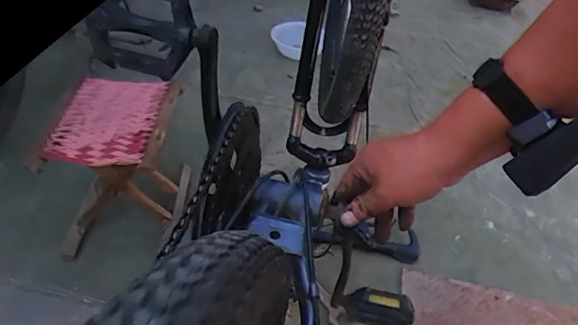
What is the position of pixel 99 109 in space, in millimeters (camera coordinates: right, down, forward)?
(-409, -115, 963)

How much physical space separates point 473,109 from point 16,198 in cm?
113.6

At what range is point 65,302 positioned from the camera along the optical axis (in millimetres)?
962

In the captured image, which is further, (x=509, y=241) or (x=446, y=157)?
(x=509, y=241)

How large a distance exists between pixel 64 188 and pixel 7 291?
0.916ft

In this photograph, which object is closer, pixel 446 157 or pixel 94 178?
pixel 446 157

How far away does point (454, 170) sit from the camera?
386mm

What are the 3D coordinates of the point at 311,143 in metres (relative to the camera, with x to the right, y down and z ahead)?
(0.047, -0.041, 0.945)

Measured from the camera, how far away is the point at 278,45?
1.782m

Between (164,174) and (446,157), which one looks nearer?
(446,157)

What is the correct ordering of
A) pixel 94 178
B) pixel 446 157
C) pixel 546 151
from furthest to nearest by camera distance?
1. pixel 94 178
2. pixel 446 157
3. pixel 546 151

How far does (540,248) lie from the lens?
3.828 ft

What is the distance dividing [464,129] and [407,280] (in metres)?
0.758

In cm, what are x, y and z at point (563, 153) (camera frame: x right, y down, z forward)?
(20.0, -0.7, 32.5)

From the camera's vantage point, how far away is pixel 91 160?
85.3cm

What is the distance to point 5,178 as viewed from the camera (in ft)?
3.674

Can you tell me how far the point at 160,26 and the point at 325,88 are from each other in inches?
24.84

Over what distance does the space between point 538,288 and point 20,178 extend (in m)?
1.296

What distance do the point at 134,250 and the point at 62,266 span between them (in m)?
0.178

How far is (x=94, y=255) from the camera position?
1.087 m

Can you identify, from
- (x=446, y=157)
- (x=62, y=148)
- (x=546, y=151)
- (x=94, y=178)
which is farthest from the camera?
(x=94, y=178)

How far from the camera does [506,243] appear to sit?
117.8cm

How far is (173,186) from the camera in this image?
3.971 ft
